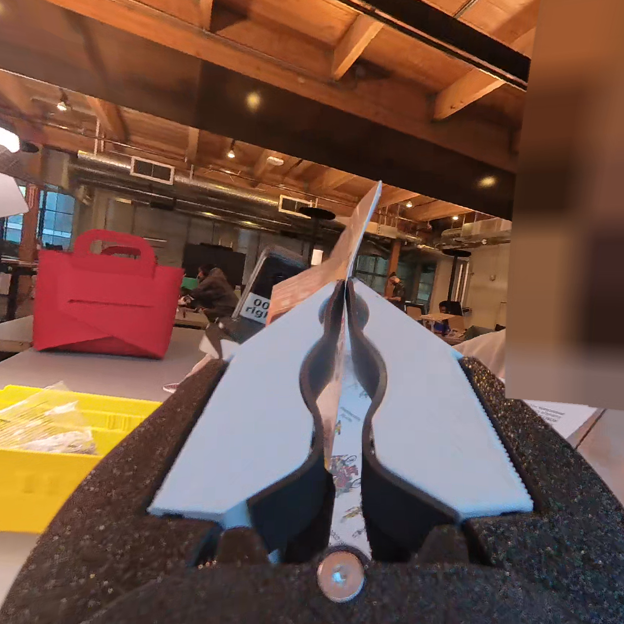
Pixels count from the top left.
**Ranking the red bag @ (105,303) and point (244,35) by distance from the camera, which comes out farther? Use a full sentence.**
Given the red bag @ (105,303) and point (244,35), the farther one from the lens is point (244,35).

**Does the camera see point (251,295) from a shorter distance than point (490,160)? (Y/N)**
Y

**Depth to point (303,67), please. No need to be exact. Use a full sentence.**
The camera's distance to point (303,67) comes out to 394 cm.

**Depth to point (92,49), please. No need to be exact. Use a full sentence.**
The camera is separated from point (92,49) by 364 cm.

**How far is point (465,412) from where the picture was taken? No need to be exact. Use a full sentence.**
From the lens, point (465,412) is about 8 cm away.

